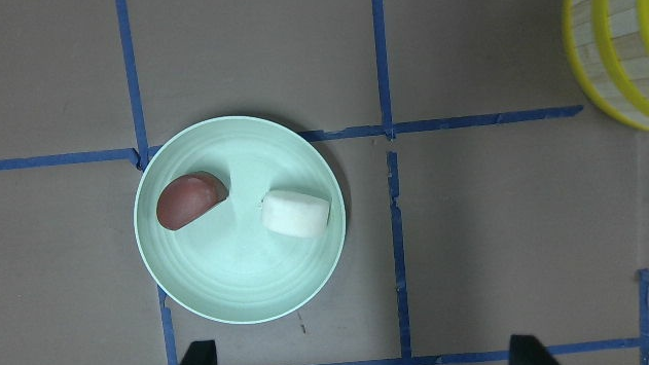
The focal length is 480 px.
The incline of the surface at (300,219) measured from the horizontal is 6°.
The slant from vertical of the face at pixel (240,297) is 61°.
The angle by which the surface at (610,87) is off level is 84°.
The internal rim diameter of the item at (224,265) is 19.1 cm.
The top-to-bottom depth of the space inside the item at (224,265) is 2.3 cm.
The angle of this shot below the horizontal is 82°.
